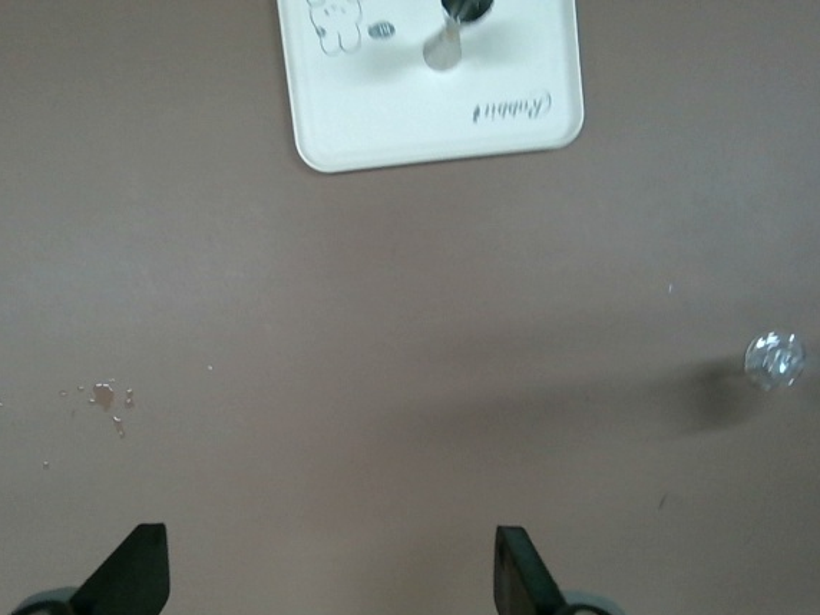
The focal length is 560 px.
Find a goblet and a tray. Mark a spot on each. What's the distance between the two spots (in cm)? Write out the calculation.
Goblet: pixel (774, 359), depth: about 63.0 cm
Tray: pixel (376, 115), depth: about 58.4 cm
Difference across the image: about 52.5 cm
Depth difference = 63.0 - 58.4 = 4.6 cm
Total distance = sqrt(difference across the image^2 + depth difference^2) = sqrt(52.5^2 + 4.6^2) = 52.7 cm
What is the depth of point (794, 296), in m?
0.63
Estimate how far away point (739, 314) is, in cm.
62.8
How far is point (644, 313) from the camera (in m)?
0.62
